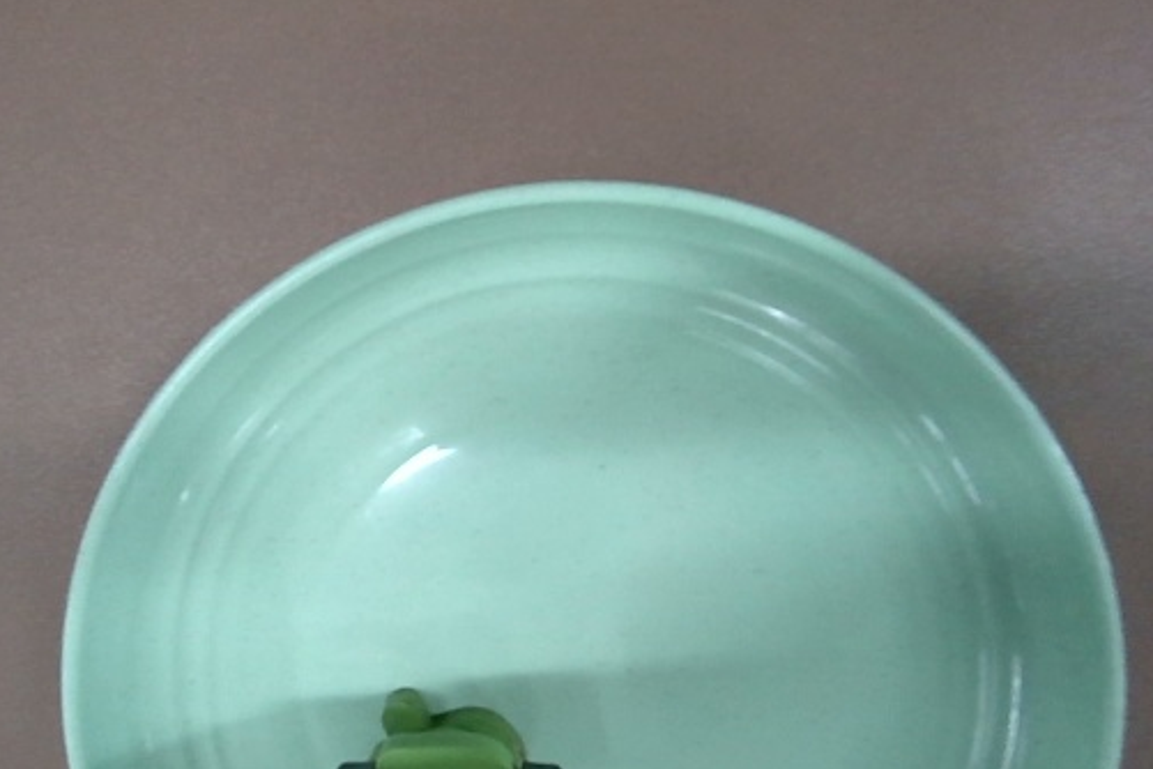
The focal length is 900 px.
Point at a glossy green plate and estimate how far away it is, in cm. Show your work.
Position in the image: (624, 466)
Opposite edges: (99, 500), (1118, 653)
Span in pixels = sqrt((1118 - 99)^2 + (653 - 500)^2) = 1030 px
True span ≈ 18.8 cm
Distance from the camera = focal length * true span / span in pixels = 900 * 18.8 / 1030 = 16.4 cm
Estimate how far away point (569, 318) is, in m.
0.175
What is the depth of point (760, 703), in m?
0.189
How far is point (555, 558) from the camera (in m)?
0.186
